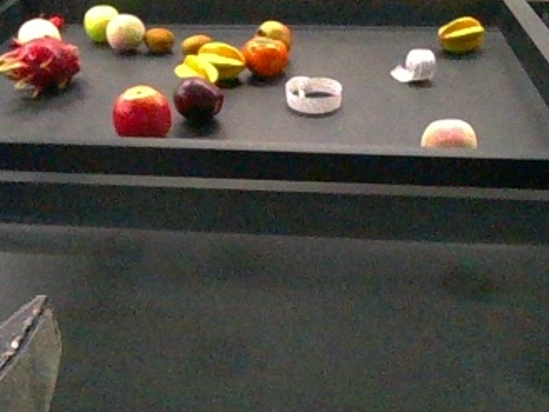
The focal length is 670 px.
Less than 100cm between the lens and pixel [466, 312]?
yep
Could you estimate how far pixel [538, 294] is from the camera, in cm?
74.9cm
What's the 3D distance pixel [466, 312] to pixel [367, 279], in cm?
11.3cm
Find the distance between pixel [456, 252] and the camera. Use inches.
31.9in
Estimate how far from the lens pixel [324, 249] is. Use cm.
81.6cm
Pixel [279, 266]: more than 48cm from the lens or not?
yep
